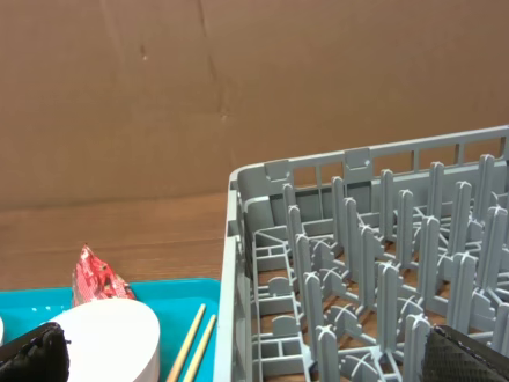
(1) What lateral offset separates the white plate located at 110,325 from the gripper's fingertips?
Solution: 0.122 m left.
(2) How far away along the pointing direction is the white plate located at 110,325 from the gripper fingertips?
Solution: Something like 0.191 m.
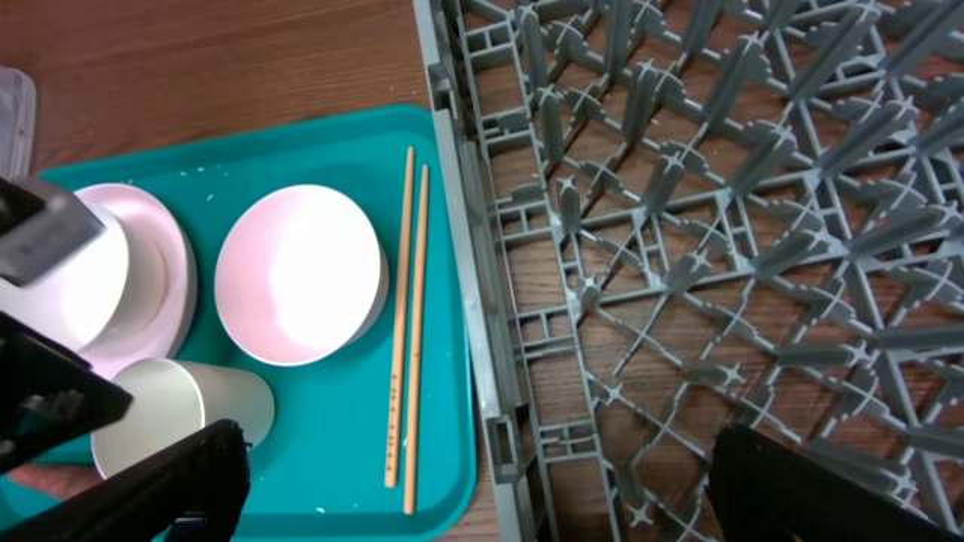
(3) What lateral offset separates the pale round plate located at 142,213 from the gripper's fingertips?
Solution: 0.268 m left.
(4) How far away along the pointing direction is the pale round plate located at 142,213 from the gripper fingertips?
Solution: Something like 0.295 m.
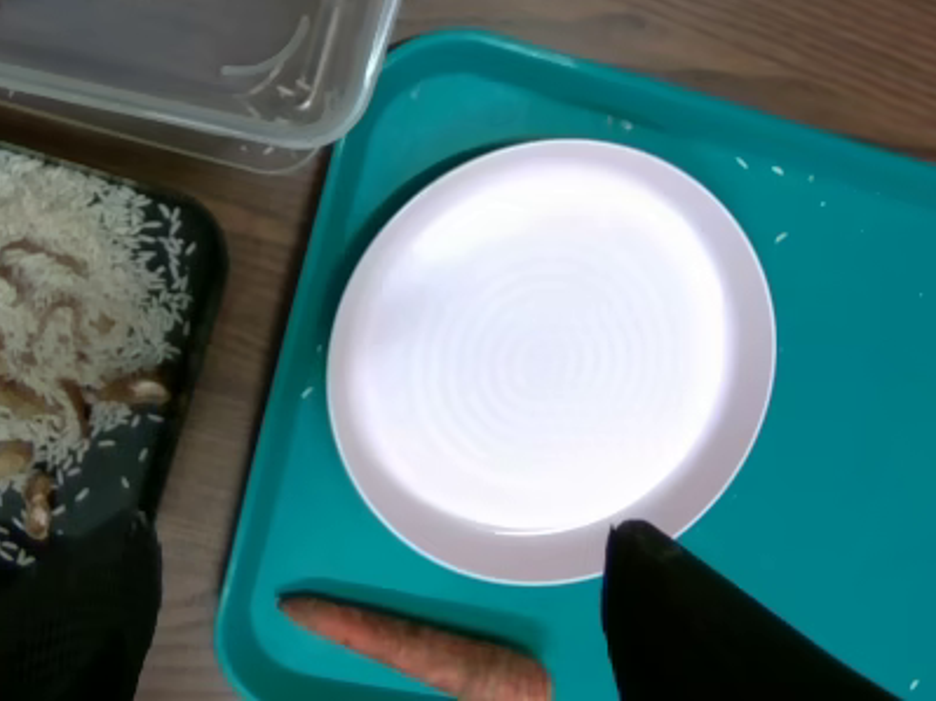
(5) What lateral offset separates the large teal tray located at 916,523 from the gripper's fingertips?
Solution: 0.257 m right.
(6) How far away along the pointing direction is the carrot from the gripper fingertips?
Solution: Something like 0.149 m.
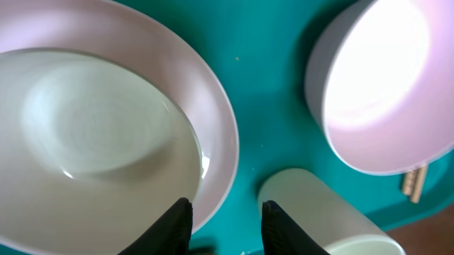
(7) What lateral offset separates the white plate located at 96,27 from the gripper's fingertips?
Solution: 0.073 m left.
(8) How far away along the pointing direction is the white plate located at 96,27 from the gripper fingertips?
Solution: Something like 0.070 m.
